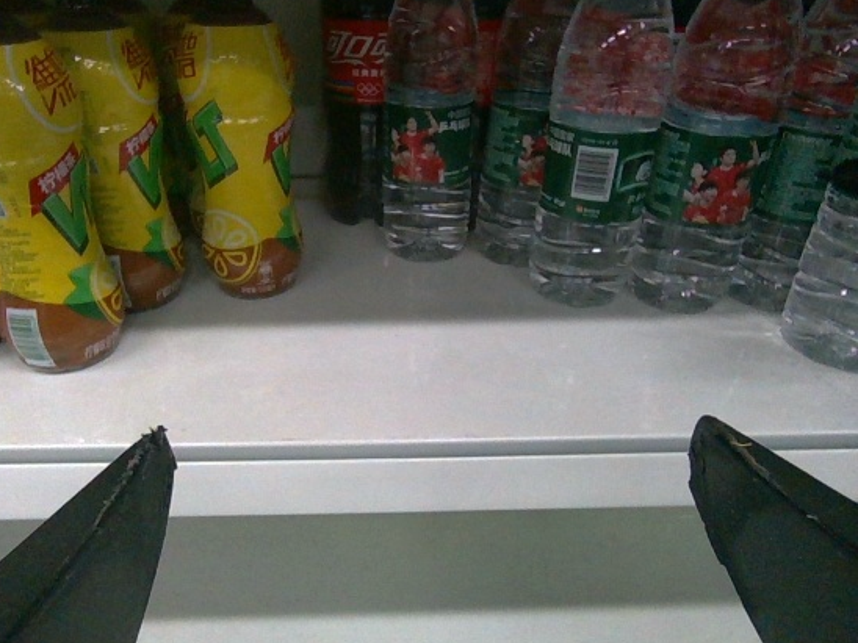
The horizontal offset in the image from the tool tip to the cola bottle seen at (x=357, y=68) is 0.6 in left.
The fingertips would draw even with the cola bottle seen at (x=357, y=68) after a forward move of 16.2 in.
